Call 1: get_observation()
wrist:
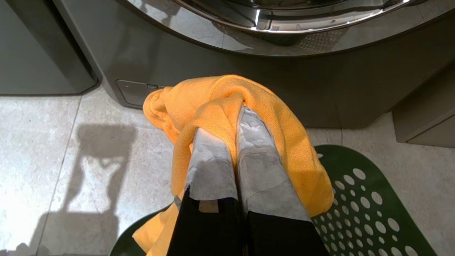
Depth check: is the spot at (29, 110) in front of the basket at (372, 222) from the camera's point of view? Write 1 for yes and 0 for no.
0
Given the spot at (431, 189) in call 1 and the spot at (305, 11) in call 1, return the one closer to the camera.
The spot at (305, 11) in call 1.
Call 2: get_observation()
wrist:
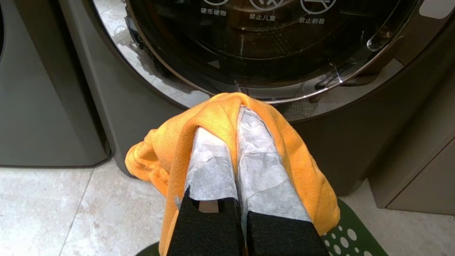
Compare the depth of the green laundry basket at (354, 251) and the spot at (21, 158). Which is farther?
The spot at (21, 158).
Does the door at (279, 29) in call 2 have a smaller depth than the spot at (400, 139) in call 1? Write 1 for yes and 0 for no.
1
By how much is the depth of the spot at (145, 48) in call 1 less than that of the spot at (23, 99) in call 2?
13.0cm.
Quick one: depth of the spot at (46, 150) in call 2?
78.4cm.
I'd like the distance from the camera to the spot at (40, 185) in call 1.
67.5cm.
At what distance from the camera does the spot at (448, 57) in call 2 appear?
53.2cm.
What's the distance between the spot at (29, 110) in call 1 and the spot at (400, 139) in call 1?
93.1cm.
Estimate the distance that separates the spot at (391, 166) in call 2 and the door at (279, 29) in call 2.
51.9cm.
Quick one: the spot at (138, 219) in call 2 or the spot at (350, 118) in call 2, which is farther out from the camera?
The spot at (138, 219) in call 2.
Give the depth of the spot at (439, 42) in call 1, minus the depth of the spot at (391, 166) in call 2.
-32.5cm.
